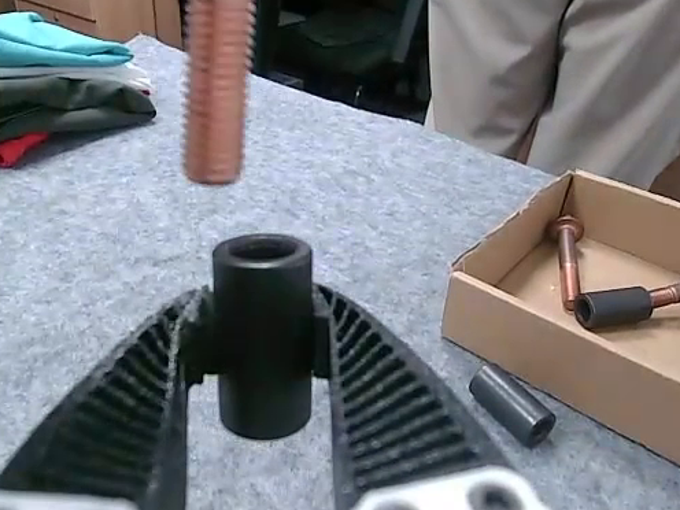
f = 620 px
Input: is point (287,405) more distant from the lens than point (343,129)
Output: No
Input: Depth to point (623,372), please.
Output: Roughly 26.2 centimetres
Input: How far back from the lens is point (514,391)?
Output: Roughly 27.2 centimetres
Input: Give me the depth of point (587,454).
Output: Roughly 26.5 centimetres
